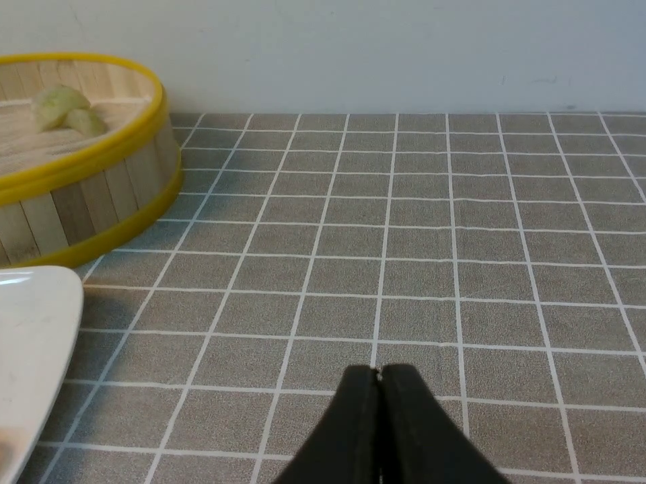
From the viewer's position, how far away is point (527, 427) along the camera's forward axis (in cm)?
29.5

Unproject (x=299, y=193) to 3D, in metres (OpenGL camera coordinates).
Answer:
(-0.019, 0.040, -0.497)

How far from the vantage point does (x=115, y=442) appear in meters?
0.307

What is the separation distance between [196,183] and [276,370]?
0.229 metres

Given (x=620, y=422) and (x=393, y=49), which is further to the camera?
(x=393, y=49)

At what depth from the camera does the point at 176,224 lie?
0.469m

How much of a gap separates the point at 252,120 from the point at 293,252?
0.231m

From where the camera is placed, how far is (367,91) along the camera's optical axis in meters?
0.605

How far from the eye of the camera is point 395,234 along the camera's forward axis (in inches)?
17.29

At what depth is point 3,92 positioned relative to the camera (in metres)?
0.584

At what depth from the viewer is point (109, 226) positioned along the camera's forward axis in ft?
1.426

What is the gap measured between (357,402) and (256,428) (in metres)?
0.224

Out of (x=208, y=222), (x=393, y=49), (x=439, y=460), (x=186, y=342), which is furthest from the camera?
(x=393, y=49)

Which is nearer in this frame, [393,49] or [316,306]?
[316,306]

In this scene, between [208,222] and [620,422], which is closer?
[620,422]

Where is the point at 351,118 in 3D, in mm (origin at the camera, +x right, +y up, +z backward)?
(29, 123, -610)

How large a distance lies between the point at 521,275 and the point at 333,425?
0.327 m

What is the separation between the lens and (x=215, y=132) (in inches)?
23.59

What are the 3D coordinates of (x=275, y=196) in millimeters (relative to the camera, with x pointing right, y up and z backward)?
(-38, 36, -493)

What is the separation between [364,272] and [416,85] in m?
0.265

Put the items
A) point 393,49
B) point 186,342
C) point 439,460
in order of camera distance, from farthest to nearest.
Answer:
point 393,49 > point 186,342 > point 439,460

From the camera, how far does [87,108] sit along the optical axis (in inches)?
21.99

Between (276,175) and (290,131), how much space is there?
0.285 feet
